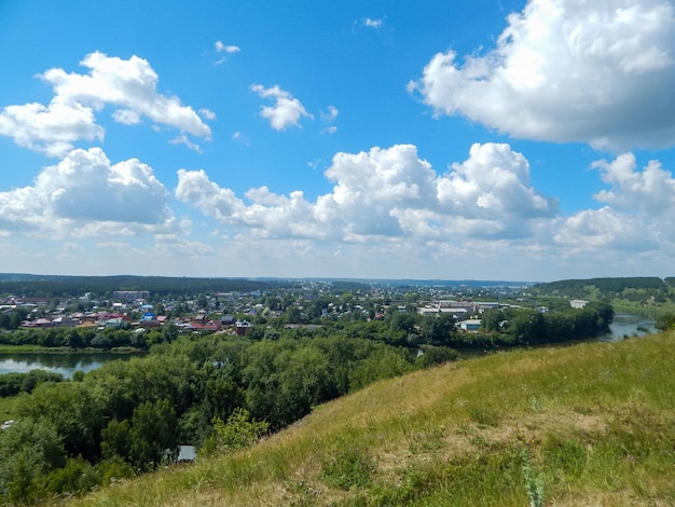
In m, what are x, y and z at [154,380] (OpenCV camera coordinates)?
(-19.11, 13.24, 40.53)

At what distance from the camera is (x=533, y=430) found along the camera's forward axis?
6.95m

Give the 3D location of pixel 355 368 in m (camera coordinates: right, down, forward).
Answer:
(2.37, 15.28, 51.59)

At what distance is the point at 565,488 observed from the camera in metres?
4.73

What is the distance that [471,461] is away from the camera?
6.07m

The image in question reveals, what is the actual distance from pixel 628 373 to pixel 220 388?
3433 cm

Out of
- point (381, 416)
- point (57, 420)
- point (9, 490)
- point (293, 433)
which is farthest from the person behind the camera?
point (57, 420)

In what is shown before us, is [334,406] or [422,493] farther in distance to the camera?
[334,406]

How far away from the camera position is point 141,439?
27.3 metres

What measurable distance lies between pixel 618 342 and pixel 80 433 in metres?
36.8

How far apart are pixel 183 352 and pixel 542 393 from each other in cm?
5487

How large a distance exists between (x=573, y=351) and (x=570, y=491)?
37.7ft

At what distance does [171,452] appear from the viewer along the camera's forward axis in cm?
2950

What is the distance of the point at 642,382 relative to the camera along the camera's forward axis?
8.61 meters

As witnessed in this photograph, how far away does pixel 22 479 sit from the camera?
1750 cm

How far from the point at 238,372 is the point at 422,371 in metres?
35.9

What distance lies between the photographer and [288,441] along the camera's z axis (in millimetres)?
9109

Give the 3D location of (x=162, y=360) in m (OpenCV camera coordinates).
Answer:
(-20.18, 12.36, 44.66)

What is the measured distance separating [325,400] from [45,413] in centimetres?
2570

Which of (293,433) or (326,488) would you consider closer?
(326,488)

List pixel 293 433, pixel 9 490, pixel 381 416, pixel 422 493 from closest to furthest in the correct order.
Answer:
1. pixel 422 493
2. pixel 381 416
3. pixel 293 433
4. pixel 9 490

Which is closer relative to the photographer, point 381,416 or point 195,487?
point 195,487

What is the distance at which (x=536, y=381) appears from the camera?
35.3ft
